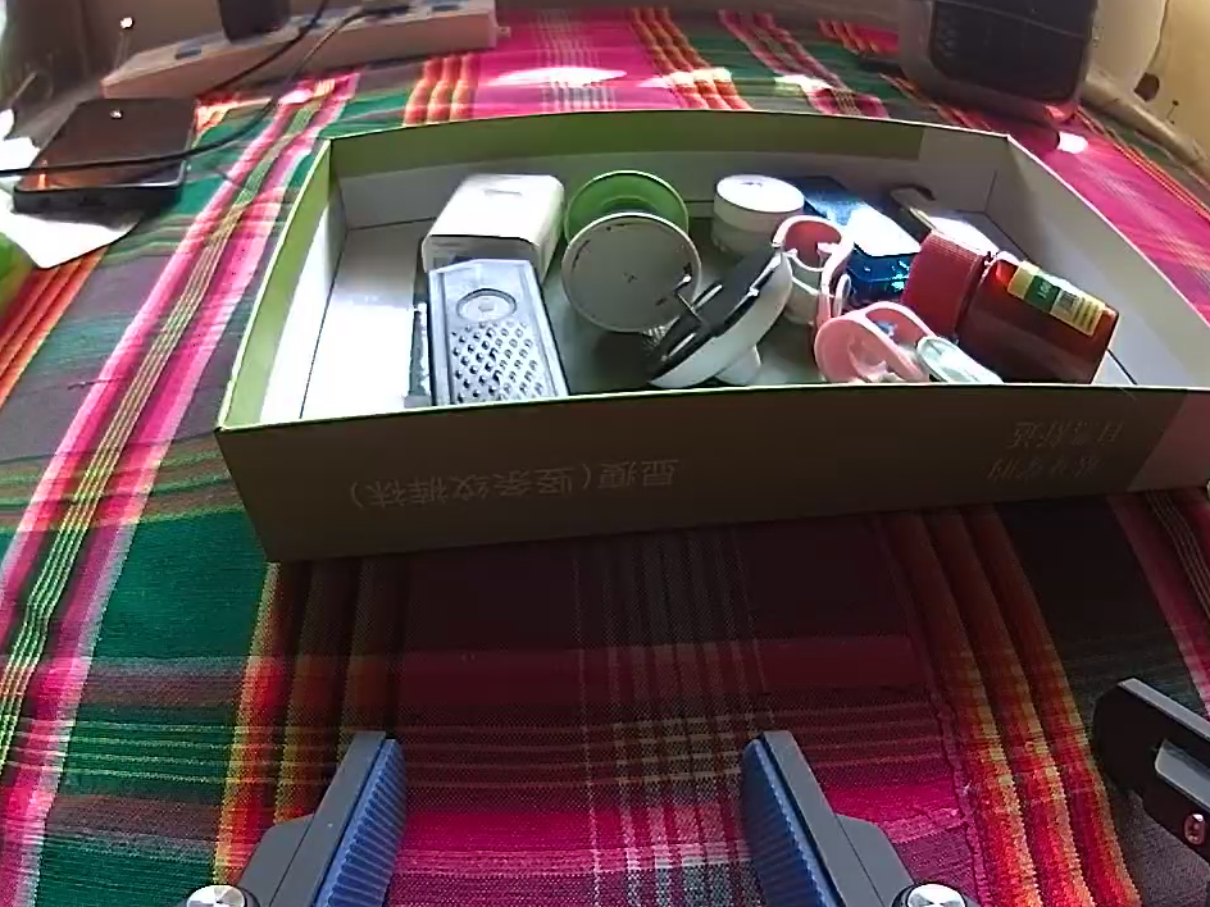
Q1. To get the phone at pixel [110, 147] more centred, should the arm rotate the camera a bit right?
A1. No

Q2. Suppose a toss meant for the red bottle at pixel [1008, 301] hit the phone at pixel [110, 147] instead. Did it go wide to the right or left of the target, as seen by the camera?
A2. Left

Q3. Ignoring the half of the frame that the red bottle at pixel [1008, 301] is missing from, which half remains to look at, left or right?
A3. Right

